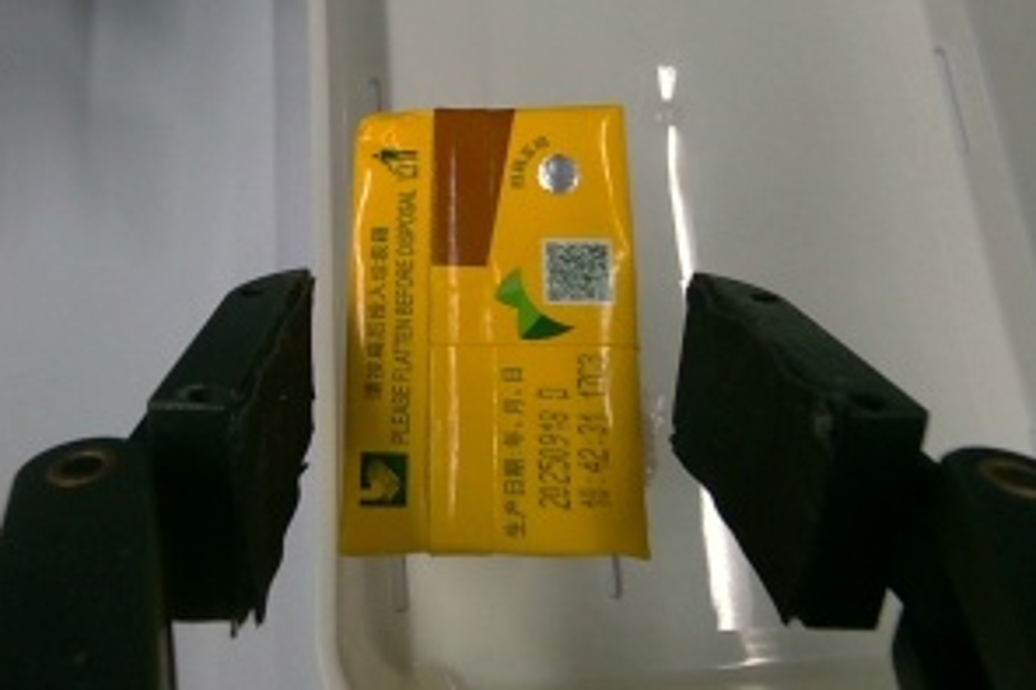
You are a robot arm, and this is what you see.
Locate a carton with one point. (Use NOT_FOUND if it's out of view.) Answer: <495, 323>
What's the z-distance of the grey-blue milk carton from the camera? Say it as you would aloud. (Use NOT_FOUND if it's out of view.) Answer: NOT_FOUND
